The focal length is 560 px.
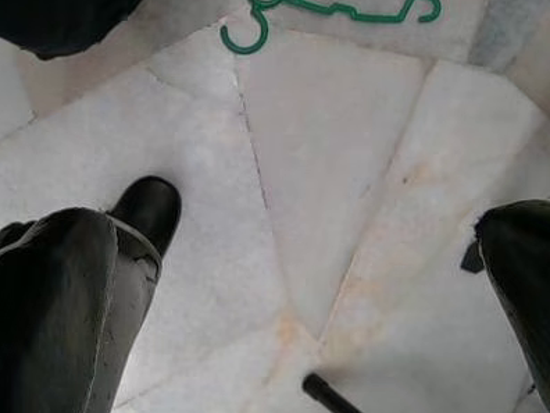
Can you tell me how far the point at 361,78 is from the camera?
0.640 meters

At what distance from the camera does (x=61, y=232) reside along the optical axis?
0.266 ft

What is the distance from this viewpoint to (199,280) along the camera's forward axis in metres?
0.643

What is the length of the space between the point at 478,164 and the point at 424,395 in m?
0.290

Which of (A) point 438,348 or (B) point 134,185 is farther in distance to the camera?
(A) point 438,348

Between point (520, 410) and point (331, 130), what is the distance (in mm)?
435

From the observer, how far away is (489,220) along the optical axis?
10.4cm

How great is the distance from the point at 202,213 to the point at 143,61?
0.182m

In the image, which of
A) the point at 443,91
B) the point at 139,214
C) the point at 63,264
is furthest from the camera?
the point at 443,91

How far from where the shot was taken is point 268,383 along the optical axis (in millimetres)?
680

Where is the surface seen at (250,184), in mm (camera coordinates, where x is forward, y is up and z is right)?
(636, 26, -30)

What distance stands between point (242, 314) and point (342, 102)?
272mm

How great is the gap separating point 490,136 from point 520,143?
39 millimetres

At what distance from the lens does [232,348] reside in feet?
2.179

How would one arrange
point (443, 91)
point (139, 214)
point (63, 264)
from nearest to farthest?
point (63, 264) → point (139, 214) → point (443, 91)

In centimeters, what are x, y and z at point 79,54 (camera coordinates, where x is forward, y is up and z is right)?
(57.8, 16.5, -21.4)

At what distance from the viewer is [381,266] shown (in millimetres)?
682

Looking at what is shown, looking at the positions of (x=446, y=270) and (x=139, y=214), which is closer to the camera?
(x=139, y=214)

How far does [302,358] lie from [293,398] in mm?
51

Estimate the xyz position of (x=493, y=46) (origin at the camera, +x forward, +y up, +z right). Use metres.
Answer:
(0.667, 0.188, 0.254)

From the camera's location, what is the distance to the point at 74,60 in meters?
0.578

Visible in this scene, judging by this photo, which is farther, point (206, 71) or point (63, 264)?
point (206, 71)

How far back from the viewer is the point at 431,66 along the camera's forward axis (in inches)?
25.78
